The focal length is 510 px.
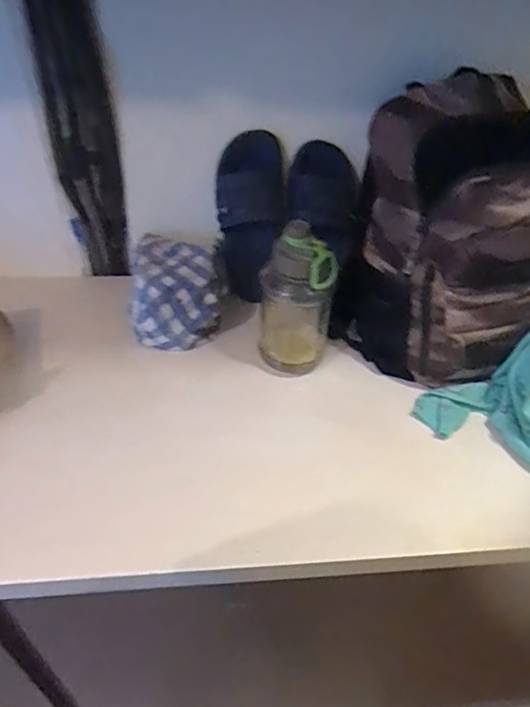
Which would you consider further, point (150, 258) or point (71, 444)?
point (150, 258)

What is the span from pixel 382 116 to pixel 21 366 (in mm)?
667

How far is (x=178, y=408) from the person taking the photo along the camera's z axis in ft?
2.642

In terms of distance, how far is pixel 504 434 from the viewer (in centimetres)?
74.7

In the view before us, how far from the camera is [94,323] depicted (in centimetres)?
93.2

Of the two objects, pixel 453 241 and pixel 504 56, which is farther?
pixel 504 56

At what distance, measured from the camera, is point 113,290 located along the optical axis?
1002mm

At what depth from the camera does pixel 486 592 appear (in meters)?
1.322

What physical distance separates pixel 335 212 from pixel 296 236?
241mm

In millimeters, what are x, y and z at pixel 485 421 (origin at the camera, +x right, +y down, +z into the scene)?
(333, 102, 771)

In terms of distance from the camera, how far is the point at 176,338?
0.842 metres

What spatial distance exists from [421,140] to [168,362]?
50.8cm

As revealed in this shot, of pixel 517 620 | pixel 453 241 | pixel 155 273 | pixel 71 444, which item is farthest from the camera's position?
pixel 517 620

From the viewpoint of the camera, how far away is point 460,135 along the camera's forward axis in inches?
26.80

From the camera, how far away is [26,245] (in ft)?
3.230

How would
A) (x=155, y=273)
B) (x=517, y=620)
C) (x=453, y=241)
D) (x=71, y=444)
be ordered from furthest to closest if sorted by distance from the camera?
(x=517, y=620)
(x=155, y=273)
(x=71, y=444)
(x=453, y=241)

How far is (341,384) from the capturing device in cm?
81.9

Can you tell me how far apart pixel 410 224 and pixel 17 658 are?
0.867 metres

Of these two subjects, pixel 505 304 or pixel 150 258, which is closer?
pixel 505 304

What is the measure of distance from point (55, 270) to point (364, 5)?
0.713m

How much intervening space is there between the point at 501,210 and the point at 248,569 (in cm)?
53.2

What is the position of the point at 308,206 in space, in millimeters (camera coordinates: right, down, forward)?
(79, -268, 931)

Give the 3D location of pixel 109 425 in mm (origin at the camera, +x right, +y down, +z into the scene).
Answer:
(-236, 110, 778)
